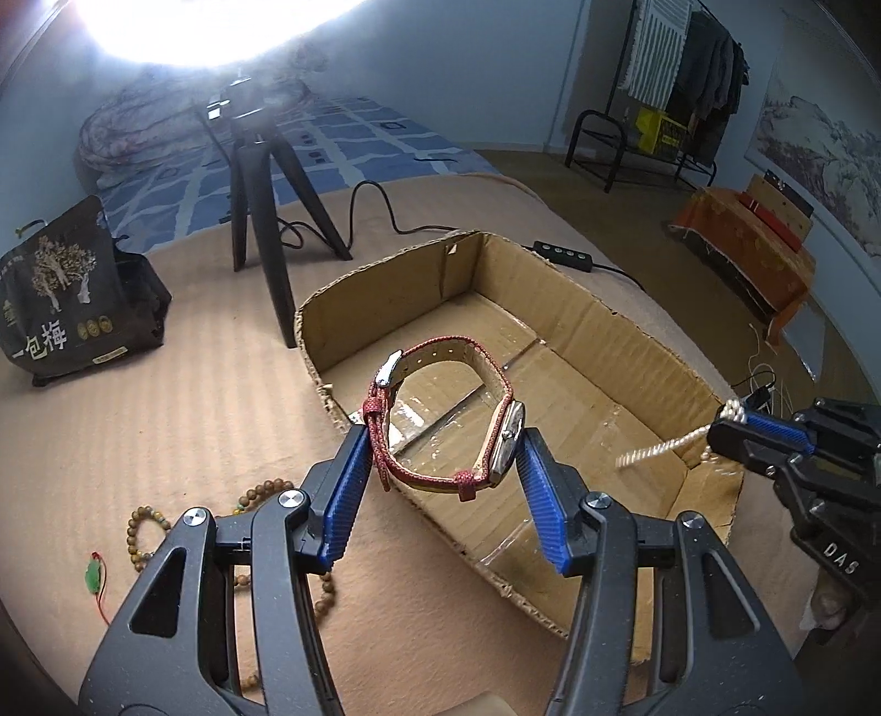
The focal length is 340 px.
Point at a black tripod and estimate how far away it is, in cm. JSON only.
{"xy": [258, 140], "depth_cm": 17.6}
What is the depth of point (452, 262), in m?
0.26
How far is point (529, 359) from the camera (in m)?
0.25
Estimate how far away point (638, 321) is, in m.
0.30
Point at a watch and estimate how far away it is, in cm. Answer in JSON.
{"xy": [494, 461], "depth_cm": 10.2}
